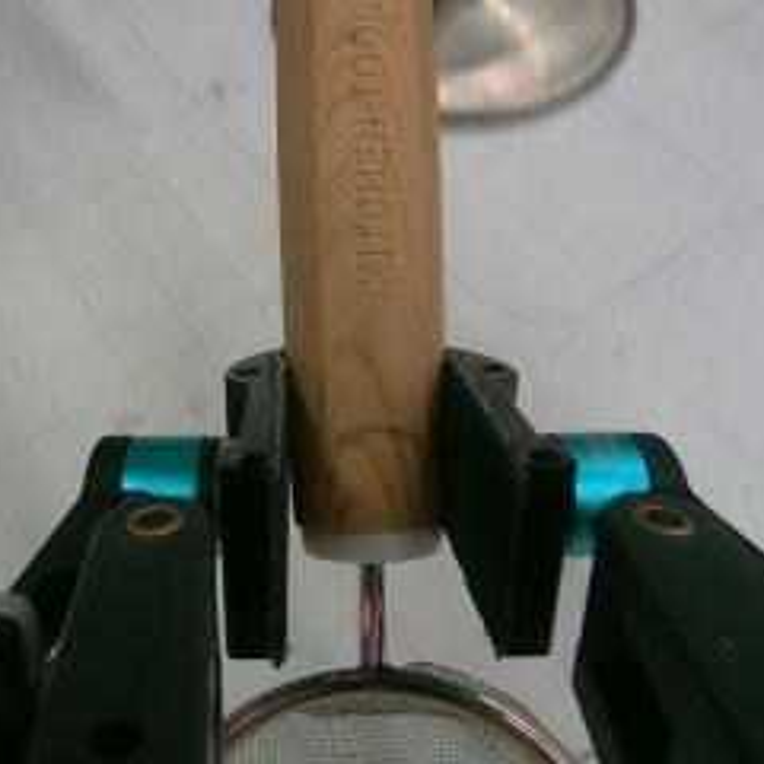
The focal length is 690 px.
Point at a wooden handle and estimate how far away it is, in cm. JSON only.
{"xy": [361, 208], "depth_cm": 9.9}
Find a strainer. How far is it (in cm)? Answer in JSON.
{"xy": [374, 711], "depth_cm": 9.4}
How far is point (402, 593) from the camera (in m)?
0.181
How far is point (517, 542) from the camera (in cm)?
7.5
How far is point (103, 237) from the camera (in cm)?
24.5
